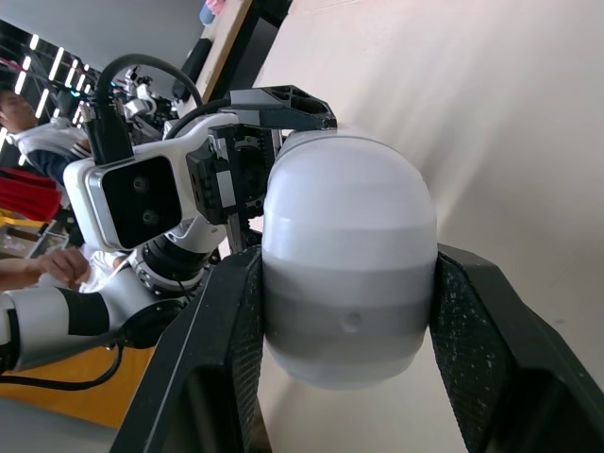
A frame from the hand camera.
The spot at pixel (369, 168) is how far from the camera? ~8.4 cm
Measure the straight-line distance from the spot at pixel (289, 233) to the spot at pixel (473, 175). ~17.8 cm
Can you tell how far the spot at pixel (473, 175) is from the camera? ~21.9 cm
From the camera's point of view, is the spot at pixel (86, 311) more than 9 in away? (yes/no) yes
